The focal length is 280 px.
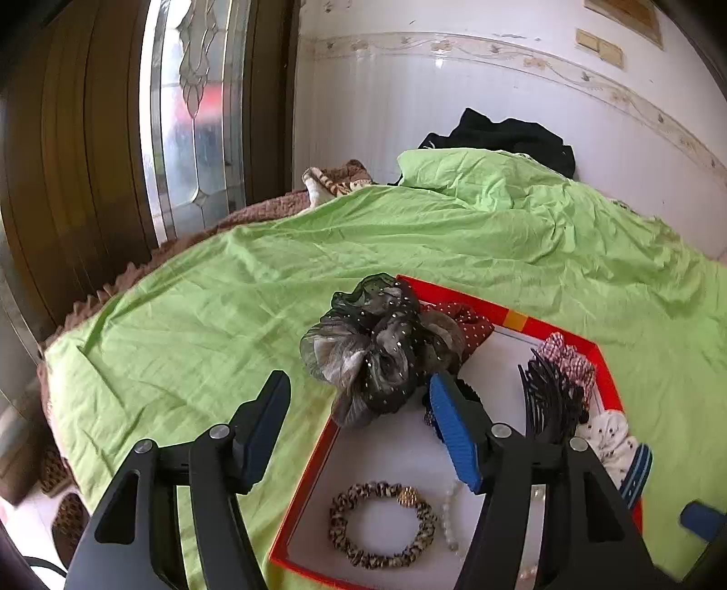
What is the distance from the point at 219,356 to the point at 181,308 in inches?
3.55

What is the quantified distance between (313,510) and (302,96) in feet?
3.857

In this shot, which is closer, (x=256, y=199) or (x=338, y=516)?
(x=338, y=516)

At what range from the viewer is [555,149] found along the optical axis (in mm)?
526

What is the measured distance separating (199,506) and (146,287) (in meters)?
0.319

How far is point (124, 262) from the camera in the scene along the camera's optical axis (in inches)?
21.29

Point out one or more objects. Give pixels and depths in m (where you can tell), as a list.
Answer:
- black comb clip (550, 400): 0.167 m
- leopard bracelet (380, 527)
- green sheet (227, 295): 0.264 m
- shallow red-rimmed box (300, 490): 0.118 m
- grey-black sheer scrunchie (373, 350): 0.149 m

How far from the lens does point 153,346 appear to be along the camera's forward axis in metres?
0.204

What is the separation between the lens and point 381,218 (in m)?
0.470

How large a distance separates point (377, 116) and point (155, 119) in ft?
2.362

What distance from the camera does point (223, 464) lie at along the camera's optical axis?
0.208 feet

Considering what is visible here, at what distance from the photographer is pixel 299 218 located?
434 mm

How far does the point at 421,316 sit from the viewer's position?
6.94 inches

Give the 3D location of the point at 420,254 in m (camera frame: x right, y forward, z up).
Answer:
(0.089, 0.406, 0.073)

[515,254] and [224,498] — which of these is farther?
[515,254]

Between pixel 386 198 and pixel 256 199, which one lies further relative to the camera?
pixel 256 199

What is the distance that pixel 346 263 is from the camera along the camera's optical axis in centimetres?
35.2

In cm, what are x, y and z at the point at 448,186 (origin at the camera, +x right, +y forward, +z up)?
(19.2, 56.0, 26.0)
